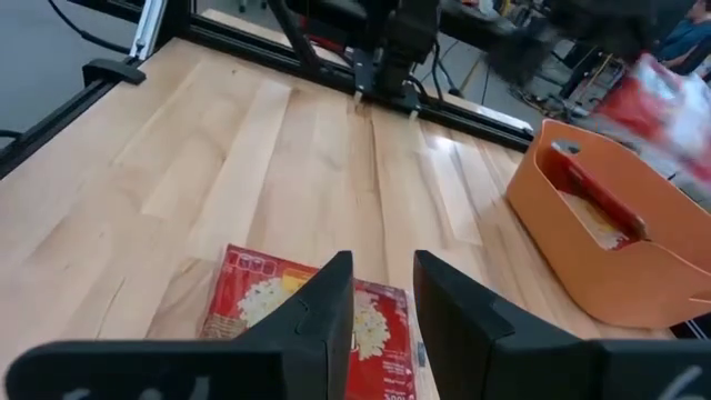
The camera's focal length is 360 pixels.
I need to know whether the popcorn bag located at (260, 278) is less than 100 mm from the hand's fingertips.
Nope.

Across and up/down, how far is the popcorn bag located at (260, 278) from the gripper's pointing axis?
89 mm left, then 107 mm down.

